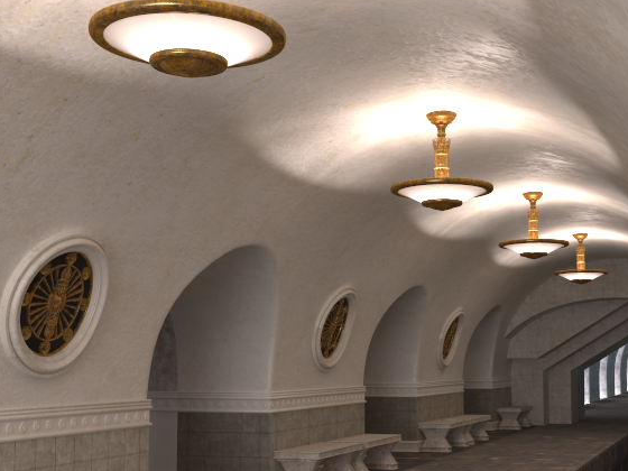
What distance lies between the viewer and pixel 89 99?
723cm

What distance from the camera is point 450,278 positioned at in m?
17.4

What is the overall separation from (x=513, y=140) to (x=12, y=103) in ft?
18.9

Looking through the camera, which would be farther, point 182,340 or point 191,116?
point 182,340

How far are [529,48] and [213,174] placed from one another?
3551mm

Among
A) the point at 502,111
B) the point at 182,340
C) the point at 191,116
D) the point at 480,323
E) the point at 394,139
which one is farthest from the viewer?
the point at 480,323

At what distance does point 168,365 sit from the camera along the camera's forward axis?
1276 cm

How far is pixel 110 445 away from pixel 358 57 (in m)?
4.13

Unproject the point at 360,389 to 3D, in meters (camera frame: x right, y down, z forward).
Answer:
(0.71, 2.34, 15.01)

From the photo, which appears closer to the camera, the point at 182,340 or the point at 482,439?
the point at 182,340

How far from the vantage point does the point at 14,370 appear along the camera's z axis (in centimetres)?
795

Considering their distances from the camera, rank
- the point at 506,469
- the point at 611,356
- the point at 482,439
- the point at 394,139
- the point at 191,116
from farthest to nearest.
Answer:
the point at 611,356 → the point at 482,439 → the point at 506,469 → the point at 394,139 → the point at 191,116

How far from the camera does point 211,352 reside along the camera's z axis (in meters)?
12.5

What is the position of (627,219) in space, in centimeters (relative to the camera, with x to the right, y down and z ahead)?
(484, -26, 1508)

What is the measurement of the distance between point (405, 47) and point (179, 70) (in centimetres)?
295

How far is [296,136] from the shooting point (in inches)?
373

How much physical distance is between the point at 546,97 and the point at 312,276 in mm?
5058

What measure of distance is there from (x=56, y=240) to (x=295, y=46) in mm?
2388

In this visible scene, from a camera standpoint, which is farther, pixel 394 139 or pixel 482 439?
pixel 482 439

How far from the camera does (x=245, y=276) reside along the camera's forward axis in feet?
38.8

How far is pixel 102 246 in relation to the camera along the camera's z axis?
844 centimetres

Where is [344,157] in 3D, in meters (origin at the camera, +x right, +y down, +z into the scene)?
(0.33, -0.82, 10.52)

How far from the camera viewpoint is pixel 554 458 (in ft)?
52.7
